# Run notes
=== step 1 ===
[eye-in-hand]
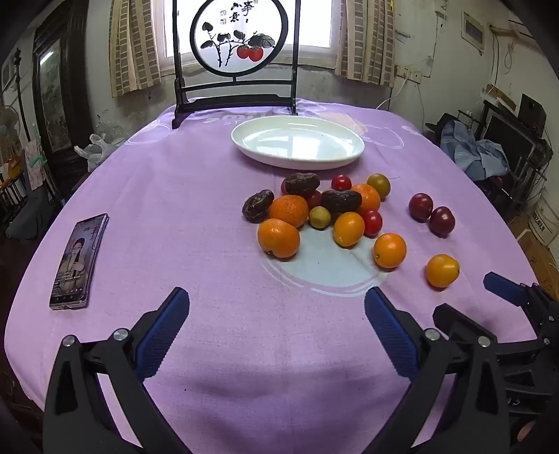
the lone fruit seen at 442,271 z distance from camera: 17.5 cm
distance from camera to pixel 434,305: 17.6 cm
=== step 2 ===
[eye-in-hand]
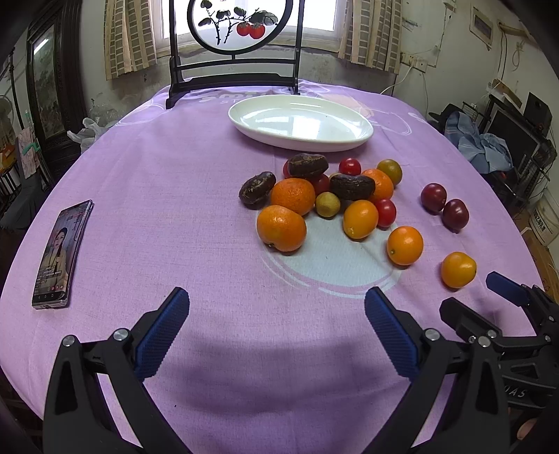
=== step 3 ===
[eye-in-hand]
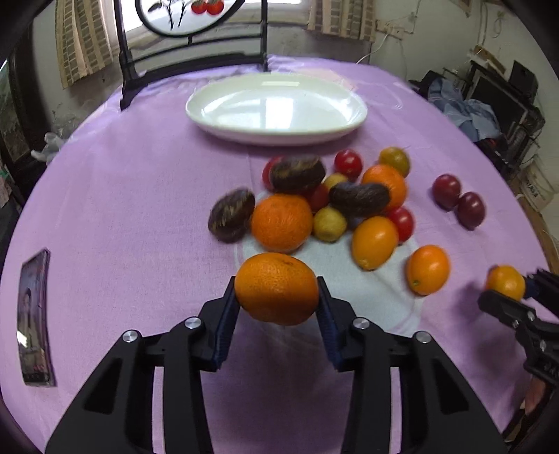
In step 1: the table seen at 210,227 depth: 25.0 cm
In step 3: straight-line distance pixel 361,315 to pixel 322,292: 5.3 cm
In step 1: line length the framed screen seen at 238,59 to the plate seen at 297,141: 32.9 cm
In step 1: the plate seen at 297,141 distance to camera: 41.9 cm
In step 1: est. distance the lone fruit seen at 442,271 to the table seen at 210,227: 27.1 cm
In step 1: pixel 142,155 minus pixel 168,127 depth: -13.4 cm
